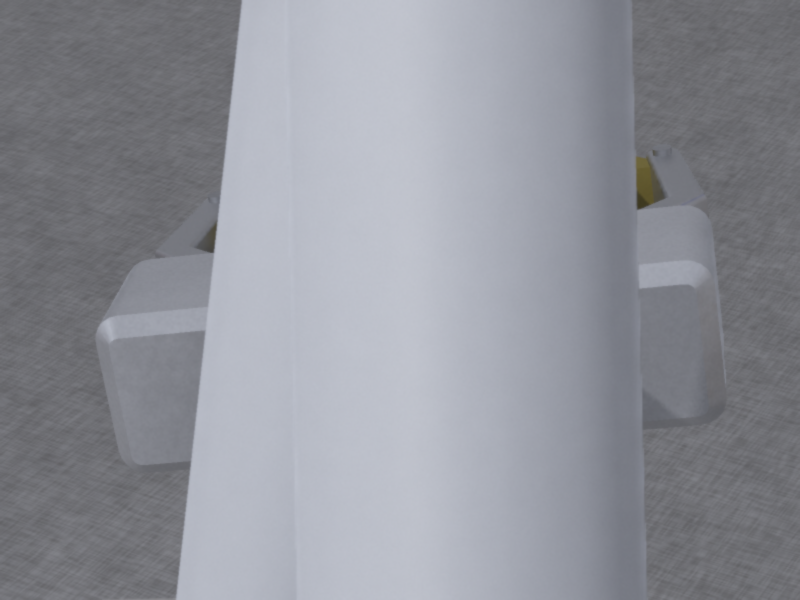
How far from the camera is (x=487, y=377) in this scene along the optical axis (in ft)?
0.880

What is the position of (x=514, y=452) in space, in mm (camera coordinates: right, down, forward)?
(13, 17, 268)

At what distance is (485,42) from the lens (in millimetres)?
269

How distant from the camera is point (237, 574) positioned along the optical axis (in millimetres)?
314

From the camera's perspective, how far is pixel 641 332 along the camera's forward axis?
0.469 m

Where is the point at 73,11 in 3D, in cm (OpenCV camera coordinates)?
(-37.1, -32.8, 266.0)

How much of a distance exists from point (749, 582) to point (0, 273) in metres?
0.789

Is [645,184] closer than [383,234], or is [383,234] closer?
[383,234]

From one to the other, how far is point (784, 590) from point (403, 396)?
143.3 cm

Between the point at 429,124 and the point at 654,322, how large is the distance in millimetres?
206

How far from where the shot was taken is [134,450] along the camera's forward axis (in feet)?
1.613

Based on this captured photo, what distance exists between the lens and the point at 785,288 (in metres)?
2.044

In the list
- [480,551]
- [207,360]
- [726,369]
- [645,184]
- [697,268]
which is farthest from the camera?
[726,369]

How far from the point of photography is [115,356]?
1.587ft

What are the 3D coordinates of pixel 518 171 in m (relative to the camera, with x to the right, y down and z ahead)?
(0.014, -0.015, 0.270)

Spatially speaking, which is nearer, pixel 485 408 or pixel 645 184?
pixel 485 408

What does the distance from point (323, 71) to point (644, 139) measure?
2.058m

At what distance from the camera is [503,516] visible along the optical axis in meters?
0.268

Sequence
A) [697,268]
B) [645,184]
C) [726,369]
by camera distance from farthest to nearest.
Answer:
[726,369]
[645,184]
[697,268]

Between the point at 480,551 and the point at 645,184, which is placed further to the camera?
the point at 645,184

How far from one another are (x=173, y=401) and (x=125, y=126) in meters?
1.922

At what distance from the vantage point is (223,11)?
264.4cm
